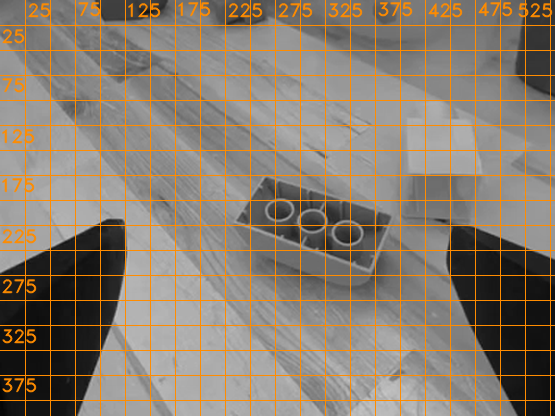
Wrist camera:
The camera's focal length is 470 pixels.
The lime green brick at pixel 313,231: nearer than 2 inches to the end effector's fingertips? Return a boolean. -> false
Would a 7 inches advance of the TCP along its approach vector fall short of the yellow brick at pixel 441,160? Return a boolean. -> false
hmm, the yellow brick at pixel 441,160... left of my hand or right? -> right
